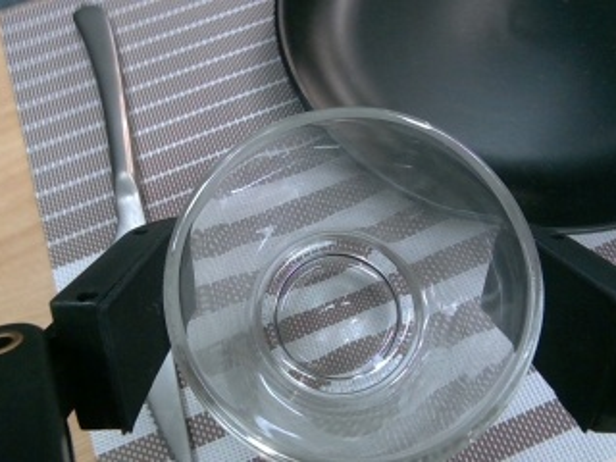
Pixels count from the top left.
| far object the point at (x=97, y=385) vs the point at (x=541, y=112) | the point at (x=541, y=112) |
| the point at (x=228, y=108) observed depth | 0.196 m |
| depth to the point at (x=172, y=143) | 0.192 m |
| the point at (x=270, y=116) distance to camera | 0.194 m |
| true distance the point at (x=228, y=108) to the point at (x=116, y=441) | 0.148 m |
| the point at (x=270, y=116) to the point at (x=541, y=112) dist | 0.119 m |
